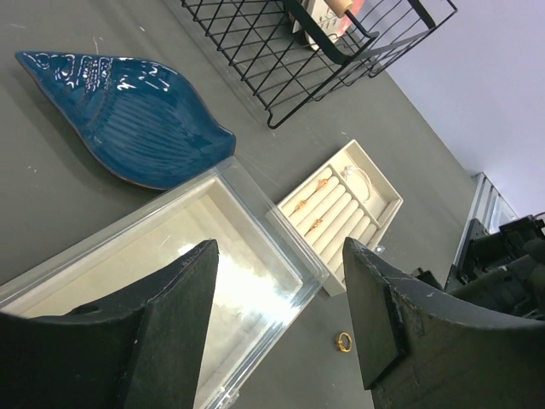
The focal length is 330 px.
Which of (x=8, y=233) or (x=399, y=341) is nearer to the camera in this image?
(x=399, y=341)

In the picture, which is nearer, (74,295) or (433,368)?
(433,368)

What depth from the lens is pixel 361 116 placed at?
64.6 cm

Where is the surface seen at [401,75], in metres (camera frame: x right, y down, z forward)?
(0.316, -0.329, 0.837)

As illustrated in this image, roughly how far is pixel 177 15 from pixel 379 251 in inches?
17.71

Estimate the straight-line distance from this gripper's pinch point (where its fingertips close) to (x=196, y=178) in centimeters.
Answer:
15.1

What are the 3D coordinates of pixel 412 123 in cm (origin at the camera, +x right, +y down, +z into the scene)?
(31.3, -18.7, 76.4)

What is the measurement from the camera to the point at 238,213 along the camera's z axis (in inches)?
12.27

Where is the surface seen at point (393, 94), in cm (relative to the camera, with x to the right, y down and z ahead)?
(27.3, -25.9, 77.4)

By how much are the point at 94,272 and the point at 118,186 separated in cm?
12.1

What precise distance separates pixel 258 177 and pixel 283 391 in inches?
9.75

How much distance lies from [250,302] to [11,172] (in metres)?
0.235

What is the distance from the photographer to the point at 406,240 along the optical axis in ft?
1.832

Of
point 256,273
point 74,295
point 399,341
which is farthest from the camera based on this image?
point 256,273

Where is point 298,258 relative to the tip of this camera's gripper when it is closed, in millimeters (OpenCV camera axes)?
(18, 28, 145)

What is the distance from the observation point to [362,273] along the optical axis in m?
0.114

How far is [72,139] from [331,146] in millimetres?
371

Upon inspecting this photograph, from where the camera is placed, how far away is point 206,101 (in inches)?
17.30

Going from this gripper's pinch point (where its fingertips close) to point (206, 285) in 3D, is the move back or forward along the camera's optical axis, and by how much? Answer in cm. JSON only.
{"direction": "back", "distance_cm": 2.1}

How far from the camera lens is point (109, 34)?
39.8cm

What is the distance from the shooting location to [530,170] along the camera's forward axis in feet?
2.653

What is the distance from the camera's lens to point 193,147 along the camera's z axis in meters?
0.379

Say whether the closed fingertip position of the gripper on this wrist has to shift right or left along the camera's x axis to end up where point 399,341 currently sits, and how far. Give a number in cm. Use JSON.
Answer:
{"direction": "right", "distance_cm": 2.8}

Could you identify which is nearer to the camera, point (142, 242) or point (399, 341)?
point (399, 341)

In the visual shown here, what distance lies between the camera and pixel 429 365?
6.3 cm

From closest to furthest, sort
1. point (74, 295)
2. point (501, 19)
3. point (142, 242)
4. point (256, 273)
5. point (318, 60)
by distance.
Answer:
point (74, 295) → point (142, 242) → point (256, 273) → point (318, 60) → point (501, 19)

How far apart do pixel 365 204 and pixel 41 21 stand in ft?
1.556
